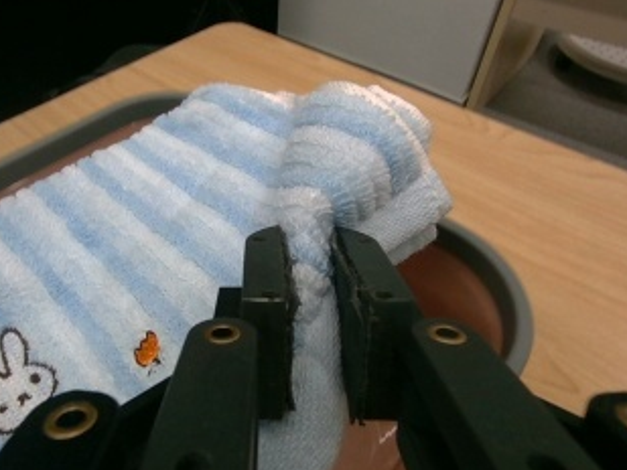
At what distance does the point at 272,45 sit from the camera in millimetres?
435

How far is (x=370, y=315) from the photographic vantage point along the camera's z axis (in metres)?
0.075

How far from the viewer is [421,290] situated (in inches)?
6.75

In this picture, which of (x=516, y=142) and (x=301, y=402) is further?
(x=516, y=142)

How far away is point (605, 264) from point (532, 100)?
140.2 cm

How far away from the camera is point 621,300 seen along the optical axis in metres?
0.253

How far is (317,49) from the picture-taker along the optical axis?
4.839 ft

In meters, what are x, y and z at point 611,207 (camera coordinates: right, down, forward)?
(0.191, -0.018, 0.304)

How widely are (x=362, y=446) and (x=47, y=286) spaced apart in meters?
0.137

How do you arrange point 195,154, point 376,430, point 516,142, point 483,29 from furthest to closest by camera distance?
point 483,29 > point 516,142 > point 376,430 > point 195,154

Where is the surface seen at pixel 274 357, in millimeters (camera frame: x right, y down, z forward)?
(-7, 21, 74)

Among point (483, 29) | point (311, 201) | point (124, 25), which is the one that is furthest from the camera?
point (124, 25)

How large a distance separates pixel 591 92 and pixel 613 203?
147.8 cm

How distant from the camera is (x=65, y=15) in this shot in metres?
1.142

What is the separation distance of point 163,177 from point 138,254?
0.038 metres

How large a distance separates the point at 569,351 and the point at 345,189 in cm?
18.4

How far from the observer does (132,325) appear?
0.338ft

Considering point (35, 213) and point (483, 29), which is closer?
point (35, 213)

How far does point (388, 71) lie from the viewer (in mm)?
1399

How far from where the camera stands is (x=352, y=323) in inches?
3.26

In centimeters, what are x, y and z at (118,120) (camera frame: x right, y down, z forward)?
(-9.0, -5.3, 19.6)

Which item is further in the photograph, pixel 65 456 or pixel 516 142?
pixel 516 142

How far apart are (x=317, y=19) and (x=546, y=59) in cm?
86.5
